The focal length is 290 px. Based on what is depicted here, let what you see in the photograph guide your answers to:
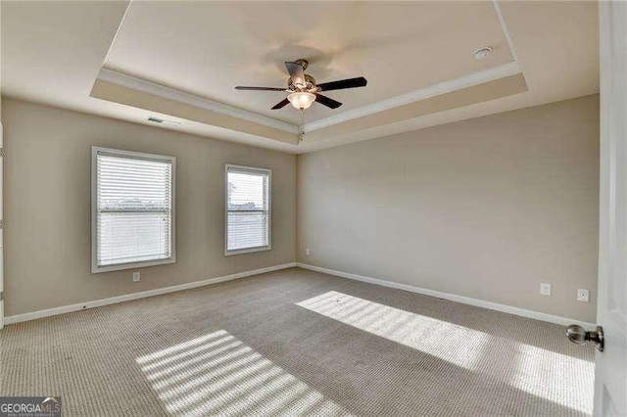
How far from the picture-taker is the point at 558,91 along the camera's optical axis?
9.64 feet

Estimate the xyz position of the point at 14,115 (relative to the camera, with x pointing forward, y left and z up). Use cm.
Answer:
(313, 320, 99)

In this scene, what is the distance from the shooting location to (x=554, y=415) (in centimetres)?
179

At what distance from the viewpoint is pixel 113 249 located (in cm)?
382

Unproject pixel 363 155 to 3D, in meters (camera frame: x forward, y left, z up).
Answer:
(4.97, -0.86, 0.91)

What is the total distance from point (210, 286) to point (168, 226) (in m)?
1.13

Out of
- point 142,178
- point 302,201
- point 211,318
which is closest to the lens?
point 211,318

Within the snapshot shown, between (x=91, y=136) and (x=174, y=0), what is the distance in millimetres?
2459

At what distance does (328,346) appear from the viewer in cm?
268

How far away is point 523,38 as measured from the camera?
2.10 m

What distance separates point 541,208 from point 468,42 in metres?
2.02

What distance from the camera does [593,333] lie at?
81cm

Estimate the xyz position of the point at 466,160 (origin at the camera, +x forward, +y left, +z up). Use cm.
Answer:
(385, -201, 64)

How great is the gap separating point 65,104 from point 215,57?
191cm

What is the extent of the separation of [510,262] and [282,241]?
382 cm

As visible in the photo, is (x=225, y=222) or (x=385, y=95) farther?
(x=225, y=222)

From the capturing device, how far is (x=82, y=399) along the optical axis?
1.90 m

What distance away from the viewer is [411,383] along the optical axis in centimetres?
212

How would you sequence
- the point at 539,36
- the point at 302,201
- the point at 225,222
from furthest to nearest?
the point at 302,201 > the point at 225,222 > the point at 539,36

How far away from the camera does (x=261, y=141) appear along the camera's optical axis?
195 inches

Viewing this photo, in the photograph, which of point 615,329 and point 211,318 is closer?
point 615,329

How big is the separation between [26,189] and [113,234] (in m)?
0.97

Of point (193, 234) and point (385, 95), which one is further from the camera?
point (193, 234)
